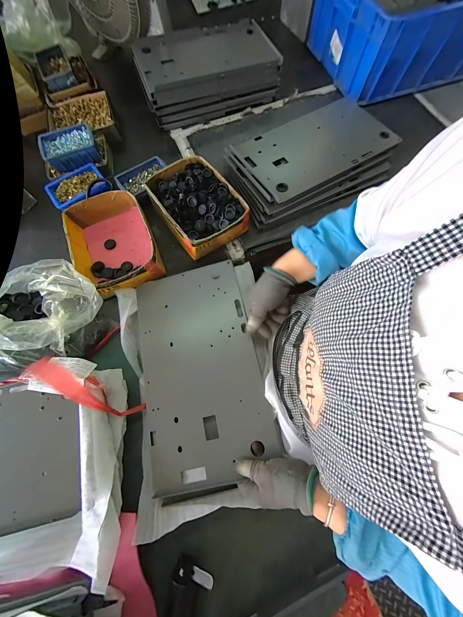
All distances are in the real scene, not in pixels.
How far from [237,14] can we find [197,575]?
2.100 metres

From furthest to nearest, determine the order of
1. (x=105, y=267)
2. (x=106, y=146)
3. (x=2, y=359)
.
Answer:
(x=106, y=146) > (x=105, y=267) > (x=2, y=359)

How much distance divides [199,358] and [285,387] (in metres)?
0.176

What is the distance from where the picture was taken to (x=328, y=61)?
0.863 m

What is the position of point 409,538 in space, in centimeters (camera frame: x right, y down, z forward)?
(12.4, 16.1, 15.3)

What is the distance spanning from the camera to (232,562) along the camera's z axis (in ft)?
1.265

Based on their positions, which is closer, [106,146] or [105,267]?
[105,267]

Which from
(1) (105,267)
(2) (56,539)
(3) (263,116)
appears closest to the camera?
(2) (56,539)

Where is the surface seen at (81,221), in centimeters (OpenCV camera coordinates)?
(-41.6, -24.0, 60.9)

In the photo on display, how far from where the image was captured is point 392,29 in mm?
598

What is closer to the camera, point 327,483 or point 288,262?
point 327,483

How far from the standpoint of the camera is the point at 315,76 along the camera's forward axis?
848 mm

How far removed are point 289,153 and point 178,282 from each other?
48.0 centimetres

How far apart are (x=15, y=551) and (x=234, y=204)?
77.1cm

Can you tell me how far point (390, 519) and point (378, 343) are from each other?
0.133 meters

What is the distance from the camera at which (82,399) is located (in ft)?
1.304

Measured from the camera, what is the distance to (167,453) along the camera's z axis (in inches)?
16.04

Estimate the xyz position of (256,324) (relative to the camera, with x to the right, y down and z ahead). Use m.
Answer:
(0.047, 0.030, 0.417)

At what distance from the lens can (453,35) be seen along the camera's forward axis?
670 mm

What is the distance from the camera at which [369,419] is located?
185 mm

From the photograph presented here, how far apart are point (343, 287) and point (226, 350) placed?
272 mm

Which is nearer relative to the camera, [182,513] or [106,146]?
[182,513]

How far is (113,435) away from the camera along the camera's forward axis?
0.417 metres
